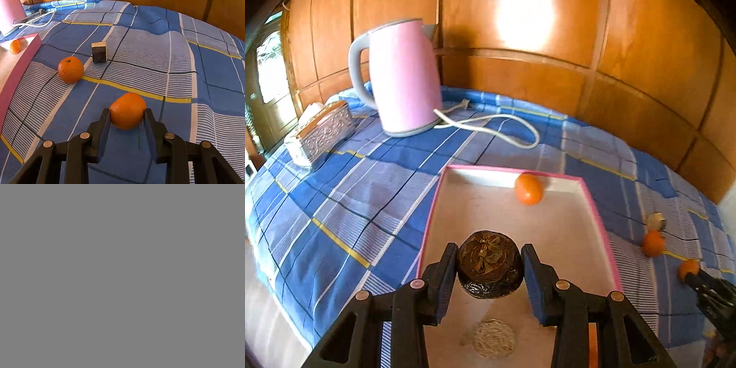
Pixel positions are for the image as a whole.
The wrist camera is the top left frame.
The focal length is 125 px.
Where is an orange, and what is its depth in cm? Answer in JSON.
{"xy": [127, 113], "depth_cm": 11.3}
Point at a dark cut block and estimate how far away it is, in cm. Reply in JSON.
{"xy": [99, 54], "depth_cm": 18.6}
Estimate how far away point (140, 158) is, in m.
0.111
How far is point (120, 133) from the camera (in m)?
0.131
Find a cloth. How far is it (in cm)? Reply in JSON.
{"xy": [221, 79], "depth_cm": 18.2}
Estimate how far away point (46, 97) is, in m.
0.155
